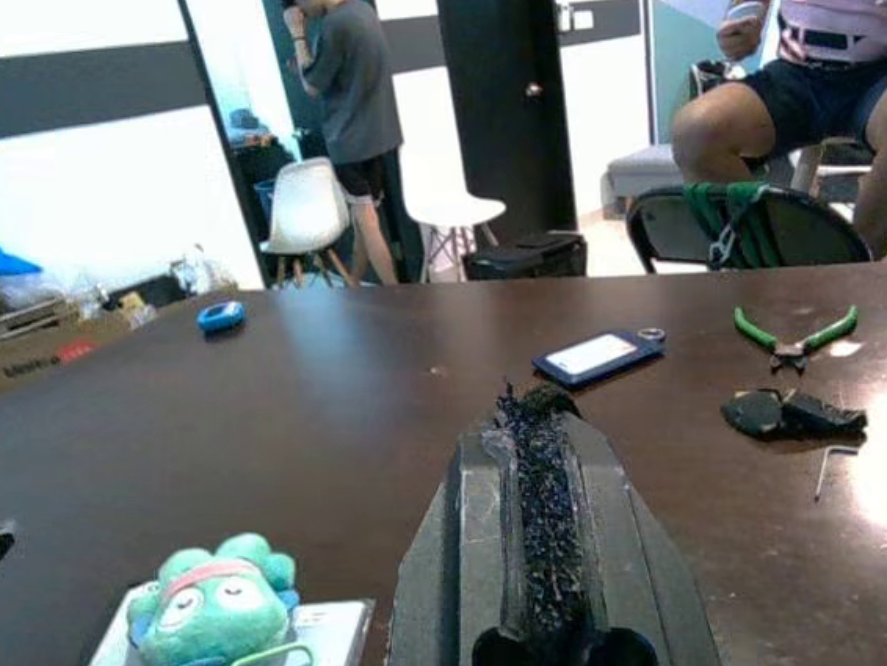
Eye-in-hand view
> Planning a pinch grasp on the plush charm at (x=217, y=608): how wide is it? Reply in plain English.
Somewhere near 8.0 cm.
